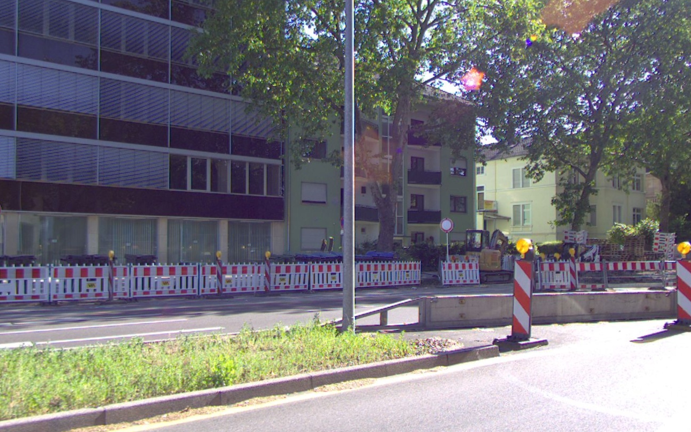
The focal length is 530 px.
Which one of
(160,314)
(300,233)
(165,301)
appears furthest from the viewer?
(300,233)

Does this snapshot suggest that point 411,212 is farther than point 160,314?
Yes

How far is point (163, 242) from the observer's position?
27443mm

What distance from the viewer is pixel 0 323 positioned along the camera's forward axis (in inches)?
355

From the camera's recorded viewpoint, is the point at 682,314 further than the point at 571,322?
Yes

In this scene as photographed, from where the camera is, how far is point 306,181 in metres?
33.6

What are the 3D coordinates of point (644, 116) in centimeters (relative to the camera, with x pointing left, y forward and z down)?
(-1888, 3584, -606)

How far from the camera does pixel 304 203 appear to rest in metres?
33.3

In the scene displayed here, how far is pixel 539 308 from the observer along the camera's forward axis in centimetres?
1016

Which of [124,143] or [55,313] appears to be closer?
[55,313]

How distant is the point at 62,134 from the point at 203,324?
62.8ft

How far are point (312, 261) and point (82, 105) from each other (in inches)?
560

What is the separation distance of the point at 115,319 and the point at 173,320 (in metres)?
1.17

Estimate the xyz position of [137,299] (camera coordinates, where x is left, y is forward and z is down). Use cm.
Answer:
(610, 1488, 236)

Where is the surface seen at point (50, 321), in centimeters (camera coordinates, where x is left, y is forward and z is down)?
(559, 944, 191)

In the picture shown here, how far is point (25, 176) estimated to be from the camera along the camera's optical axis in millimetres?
22824

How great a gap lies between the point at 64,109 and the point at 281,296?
15958 mm

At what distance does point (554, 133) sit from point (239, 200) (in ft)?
72.3

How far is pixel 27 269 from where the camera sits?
13.5 meters

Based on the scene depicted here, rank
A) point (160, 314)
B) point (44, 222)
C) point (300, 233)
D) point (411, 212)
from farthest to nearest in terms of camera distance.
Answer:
point (411, 212)
point (300, 233)
point (44, 222)
point (160, 314)

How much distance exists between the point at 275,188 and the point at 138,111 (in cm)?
905

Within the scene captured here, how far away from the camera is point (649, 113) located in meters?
33.5

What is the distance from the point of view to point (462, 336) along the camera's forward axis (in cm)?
794
